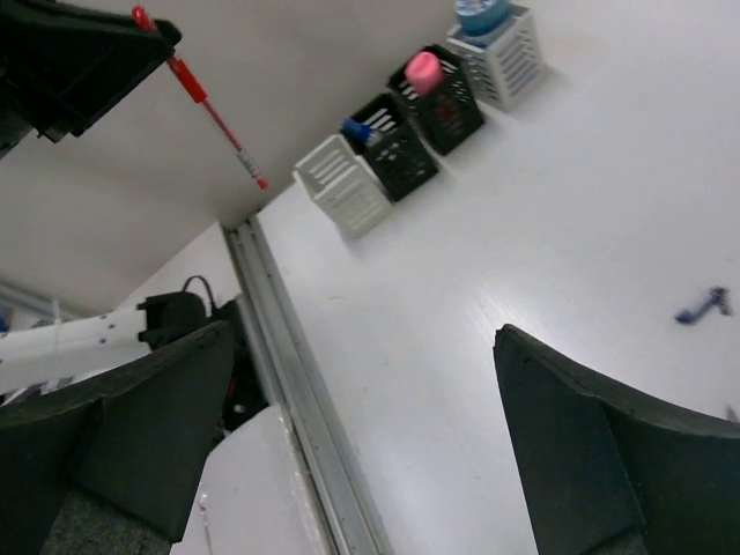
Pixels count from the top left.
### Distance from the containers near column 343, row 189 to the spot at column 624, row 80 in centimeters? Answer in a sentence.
The distance is about 37.5 cm.

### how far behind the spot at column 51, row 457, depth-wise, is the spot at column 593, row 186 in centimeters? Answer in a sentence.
It's 44.6 cm farther away.

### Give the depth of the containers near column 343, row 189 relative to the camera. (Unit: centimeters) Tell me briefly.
Roughly 57.9 cm from the viewpoint.

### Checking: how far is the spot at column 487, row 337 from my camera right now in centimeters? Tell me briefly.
49.2 cm.

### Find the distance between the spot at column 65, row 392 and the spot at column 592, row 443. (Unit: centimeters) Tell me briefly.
Straight line: 10.0 cm.

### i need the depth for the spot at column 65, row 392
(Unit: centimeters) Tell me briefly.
Estimated at 8.8 cm.

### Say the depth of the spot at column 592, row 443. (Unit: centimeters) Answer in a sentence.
Its depth is about 8.0 cm.

